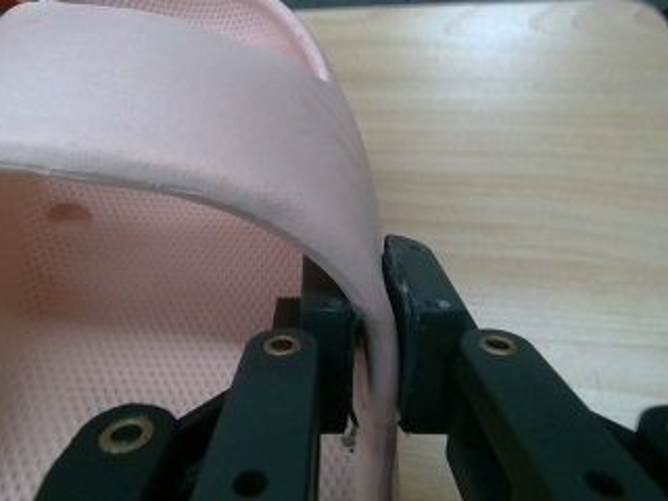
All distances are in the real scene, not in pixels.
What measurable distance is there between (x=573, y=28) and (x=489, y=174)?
0.094 metres

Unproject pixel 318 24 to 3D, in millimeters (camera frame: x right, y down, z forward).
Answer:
(-9, -127, 253)

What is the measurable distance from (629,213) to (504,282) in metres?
0.059

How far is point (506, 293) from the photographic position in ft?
0.595

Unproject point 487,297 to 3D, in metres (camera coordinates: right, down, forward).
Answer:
(0.061, 0.019, 0.182)

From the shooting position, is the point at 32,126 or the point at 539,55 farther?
the point at 539,55

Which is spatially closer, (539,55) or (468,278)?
(468,278)

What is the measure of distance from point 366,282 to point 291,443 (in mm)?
34

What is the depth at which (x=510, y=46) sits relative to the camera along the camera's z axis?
22.8cm

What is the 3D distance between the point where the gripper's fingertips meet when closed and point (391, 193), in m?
0.101

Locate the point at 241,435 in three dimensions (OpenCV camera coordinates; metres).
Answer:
(-0.011, 0.022, 0.054)

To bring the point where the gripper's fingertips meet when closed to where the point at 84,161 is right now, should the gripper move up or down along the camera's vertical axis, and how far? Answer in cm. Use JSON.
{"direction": "up", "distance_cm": 1.9}

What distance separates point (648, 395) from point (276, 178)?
0.160 m

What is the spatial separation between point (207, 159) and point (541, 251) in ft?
0.514

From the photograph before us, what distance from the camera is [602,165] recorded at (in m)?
0.196

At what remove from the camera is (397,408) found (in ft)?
0.277

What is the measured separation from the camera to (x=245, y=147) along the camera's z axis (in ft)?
0.246

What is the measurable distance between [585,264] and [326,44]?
6.68 inches

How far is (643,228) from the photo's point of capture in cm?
18.3

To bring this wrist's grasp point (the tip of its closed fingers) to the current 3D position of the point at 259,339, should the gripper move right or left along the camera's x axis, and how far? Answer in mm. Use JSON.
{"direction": "left", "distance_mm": 19}

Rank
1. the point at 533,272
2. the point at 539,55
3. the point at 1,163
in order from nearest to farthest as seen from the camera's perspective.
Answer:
the point at 1,163
the point at 533,272
the point at 539,55

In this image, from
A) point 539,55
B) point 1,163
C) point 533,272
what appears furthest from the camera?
point 539,55

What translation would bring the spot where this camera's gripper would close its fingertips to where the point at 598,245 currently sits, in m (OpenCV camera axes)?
(0.099, -0.009, 0.071)

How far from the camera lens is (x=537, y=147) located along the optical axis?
20.4 cm

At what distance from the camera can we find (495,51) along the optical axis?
0.749ft

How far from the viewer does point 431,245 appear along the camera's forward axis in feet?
0.637
